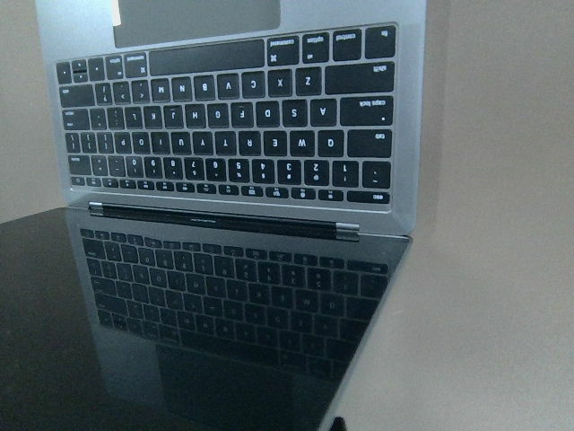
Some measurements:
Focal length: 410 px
Q1. What's the camera depth reading for point (x=477, y=370) in cm? Reply in plain English.
A1. 25.8 cm.

Q2. What's the camera depth reading for point (x=185, y=292) in cm? Reply in plain English.
A2. 19.9 cm.

Q3. What's the camera depth reading for point (x=522, y=61) in cm? Reply in plain English.
A3. 21.5 cm.

Q4. What's the camera depth reading for point (x=526, y=77) in cm? Reply in plain English.
A4. 21.6 cm.

Q5. What's the camera depth reading for point (x=8, y=238) in cm? Reply in plain English.
A5. 28.9 cm.

